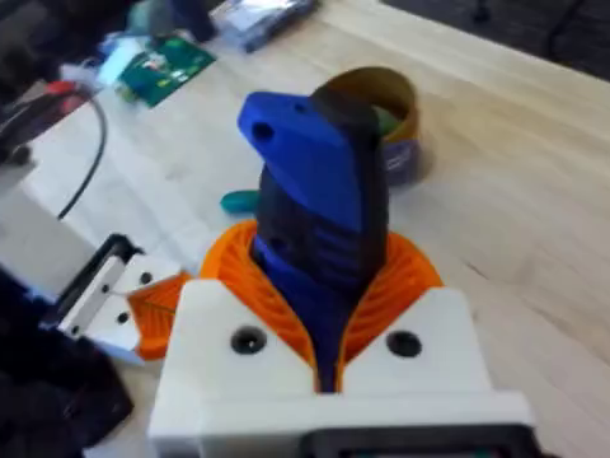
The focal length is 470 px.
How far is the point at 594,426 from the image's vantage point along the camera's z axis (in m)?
0.41

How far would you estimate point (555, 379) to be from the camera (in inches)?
17.32

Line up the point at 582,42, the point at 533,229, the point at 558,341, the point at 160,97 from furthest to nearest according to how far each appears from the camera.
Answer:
the point at 582,42 > the point at 160,97 > the point at 533,229 > the point at 558,341

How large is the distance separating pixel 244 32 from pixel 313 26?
5.19 inches

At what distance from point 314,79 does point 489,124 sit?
301 mm

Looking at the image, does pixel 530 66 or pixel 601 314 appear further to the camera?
pixel 530 66

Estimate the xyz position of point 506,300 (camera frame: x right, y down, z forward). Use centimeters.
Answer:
(21.6, 7.7, 49.6)

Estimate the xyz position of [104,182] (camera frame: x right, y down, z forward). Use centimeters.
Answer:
(-33.7, -7.8, 78.7)

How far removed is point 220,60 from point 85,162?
0.32 metres

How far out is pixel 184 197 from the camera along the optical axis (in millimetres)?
714

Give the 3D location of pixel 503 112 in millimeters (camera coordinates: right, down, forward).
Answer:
(279, -163, 644)

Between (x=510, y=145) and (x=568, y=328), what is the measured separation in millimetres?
258

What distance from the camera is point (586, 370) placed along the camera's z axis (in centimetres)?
43.7

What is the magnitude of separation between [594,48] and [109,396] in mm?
2128

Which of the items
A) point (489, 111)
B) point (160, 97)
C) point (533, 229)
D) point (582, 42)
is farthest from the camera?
point (582, 42)

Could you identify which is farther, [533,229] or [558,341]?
[533,229]

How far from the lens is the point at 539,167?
1.913 ft

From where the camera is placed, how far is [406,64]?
0.74 m

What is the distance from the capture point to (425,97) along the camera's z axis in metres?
0.70

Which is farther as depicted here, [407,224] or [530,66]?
[530,66]

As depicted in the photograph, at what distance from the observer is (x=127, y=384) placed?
1.815 ft

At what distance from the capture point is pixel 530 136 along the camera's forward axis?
24.02 inches

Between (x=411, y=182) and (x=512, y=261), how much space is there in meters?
0.17
